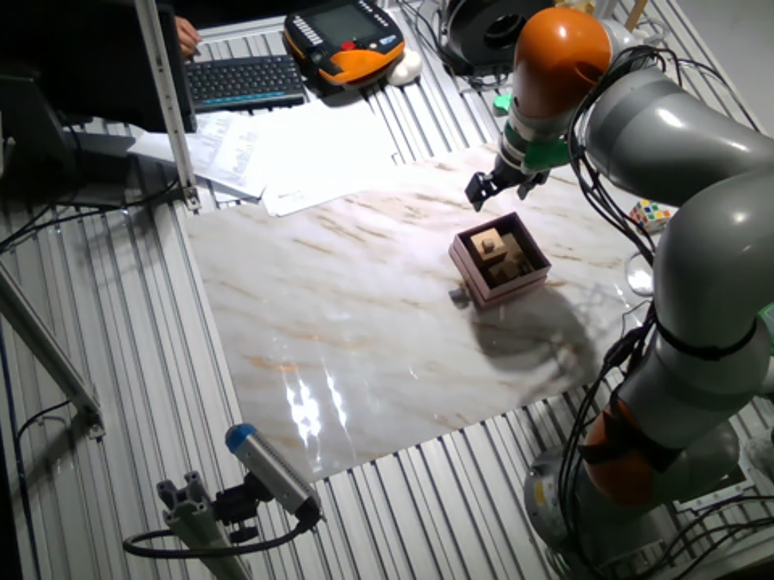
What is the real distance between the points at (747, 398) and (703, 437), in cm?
7.6
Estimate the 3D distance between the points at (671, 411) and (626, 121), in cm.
35.1
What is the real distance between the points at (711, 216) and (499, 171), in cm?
54.2
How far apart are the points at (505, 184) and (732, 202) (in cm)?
55.9
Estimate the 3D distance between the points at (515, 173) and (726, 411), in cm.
51.2
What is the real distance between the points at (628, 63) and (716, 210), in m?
0.37
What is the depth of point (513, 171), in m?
1.20
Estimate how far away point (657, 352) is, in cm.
88.3
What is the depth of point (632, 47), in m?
0.99
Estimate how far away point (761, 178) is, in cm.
74.5
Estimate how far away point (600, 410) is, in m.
0.98
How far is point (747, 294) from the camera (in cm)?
71.7
